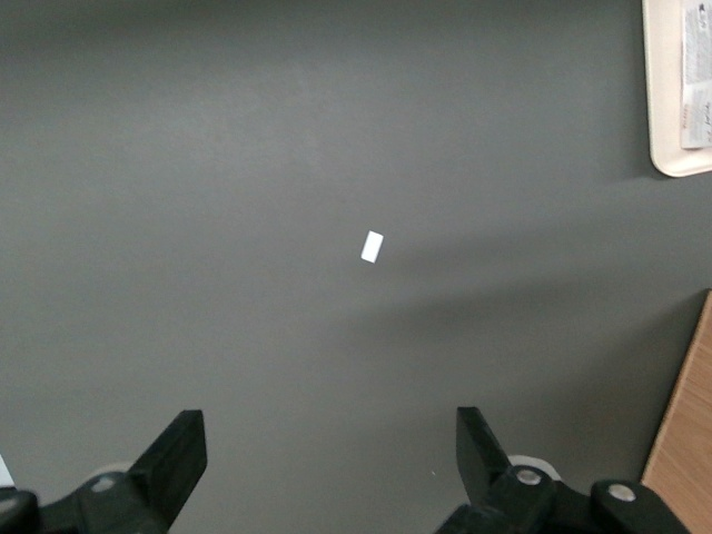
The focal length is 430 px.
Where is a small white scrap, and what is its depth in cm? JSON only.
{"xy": [372, 246], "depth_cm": 55.9}
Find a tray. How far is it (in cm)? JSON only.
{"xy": [670, 110], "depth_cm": 50.8}
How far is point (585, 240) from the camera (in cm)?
55.2
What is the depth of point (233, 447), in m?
0.637
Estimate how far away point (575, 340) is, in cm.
58.6
